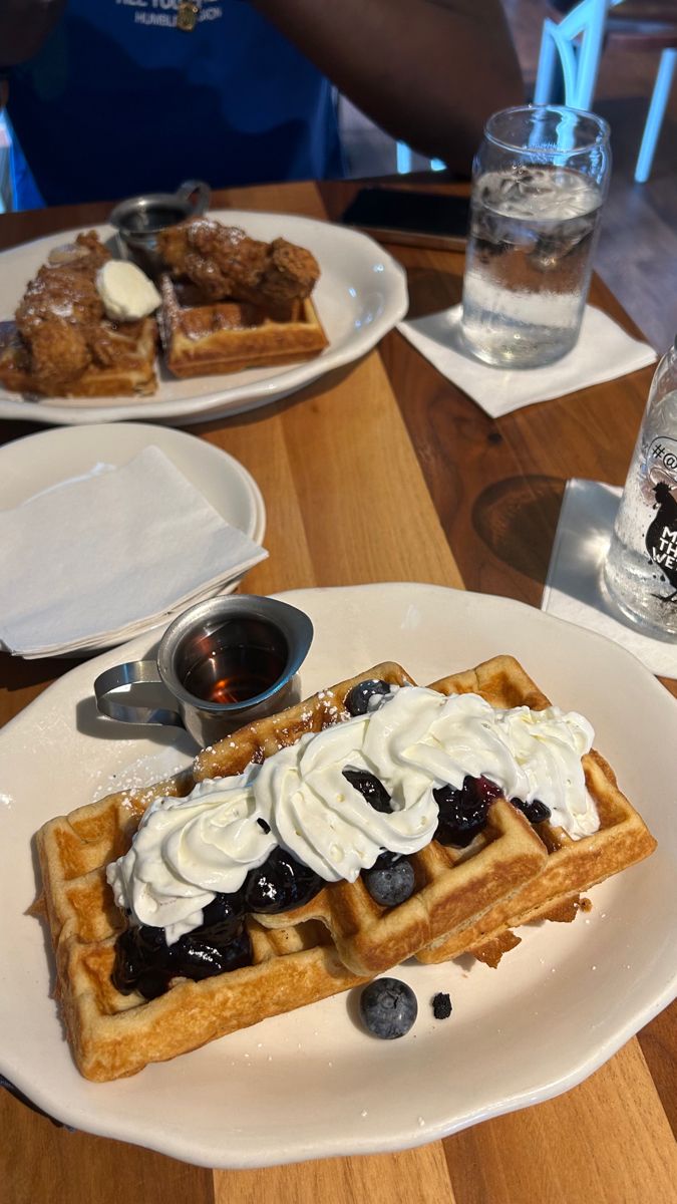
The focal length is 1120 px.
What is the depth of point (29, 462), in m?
0.597
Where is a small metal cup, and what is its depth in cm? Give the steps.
Location: (215, 668)
Endpoints: (101, 711), (311, 630)
Span in the image = √((311 − 101)² + (711 − 630)²) = 225 px
Actual span ≈ 9.4 cm
Distance from the camera = focal length × actual span ÷ span in the image = 1120 × 9.4 ÷ 225 = 46.8 cm
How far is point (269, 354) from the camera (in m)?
0.667
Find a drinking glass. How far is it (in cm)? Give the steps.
Location: (534, 233)
Endpoints: (513, 365), (553, 104)
Span in the image = √((553 − 513)² + (365 − 104)²) = 264 px
Actual span ≈ 14.9 cm
Distance from the camera = focal length × actual span ÷ span in the image = 1120 × 14.9 ÷ 264 = 63.2 cm
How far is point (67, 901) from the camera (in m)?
0.401
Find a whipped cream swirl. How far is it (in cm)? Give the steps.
Location: (339, 809)
Endpoints: (107, 874), (588, 726)
Span in the image = √((588 − 107)² + (874 − 726)²) = 503 px
Actual span ≈ 17.5 cm
Distance from the camera = focal length × actual span ÷ span in the image = 1120 × 17.5 ÷ 503 = 39.0 cm
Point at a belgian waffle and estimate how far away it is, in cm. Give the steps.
Location: (433, 866)
Endpoints: (244, 728), (474, 921)
Span in the image = √((474 − 244)² + (921 − 728)²) = 300 px
Actual span ≈ 10.3 cm
Distance from the camera = focal length × actual span ÷ span in the image = 1120 × 10.3 ÷ 300 = 38.5 cm
